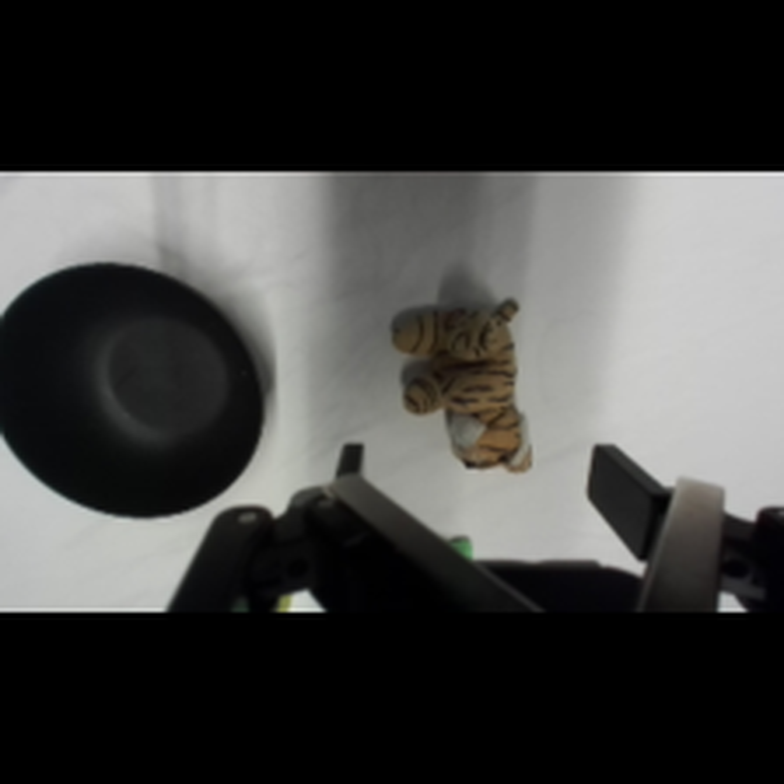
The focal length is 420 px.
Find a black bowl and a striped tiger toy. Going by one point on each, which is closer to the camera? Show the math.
Black bowl: at (131, 386), depth ≈ 33.5 cm
Striped tiger toy: at (467, 383), depth ≈ 28.2 cm
Comparison: 28.2 < 33.5
Closer to the camera: striped tiger toy
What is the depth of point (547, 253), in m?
0.333
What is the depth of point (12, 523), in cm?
36.1
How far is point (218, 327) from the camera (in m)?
0.319
